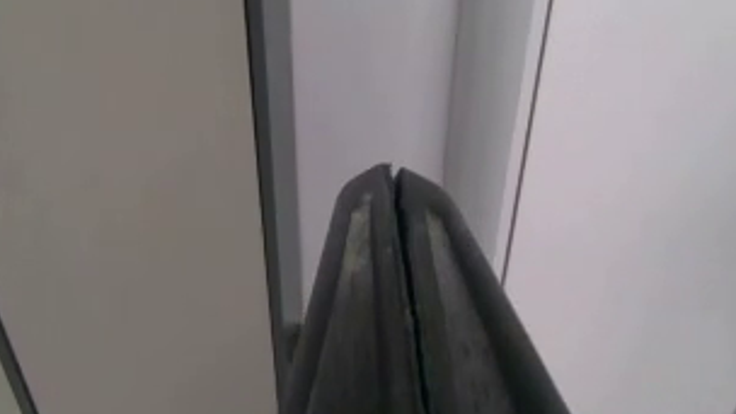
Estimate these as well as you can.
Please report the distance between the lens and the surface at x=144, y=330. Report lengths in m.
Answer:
0.633
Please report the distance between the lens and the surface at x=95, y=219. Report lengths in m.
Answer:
0.560
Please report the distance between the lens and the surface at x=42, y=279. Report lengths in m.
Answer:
0.596
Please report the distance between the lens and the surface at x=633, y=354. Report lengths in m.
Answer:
0.670
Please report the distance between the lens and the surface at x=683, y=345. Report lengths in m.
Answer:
0.663
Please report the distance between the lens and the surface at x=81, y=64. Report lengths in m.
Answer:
0.486
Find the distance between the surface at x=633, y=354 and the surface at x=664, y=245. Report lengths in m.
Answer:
0.120
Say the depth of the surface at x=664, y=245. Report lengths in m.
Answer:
0.593
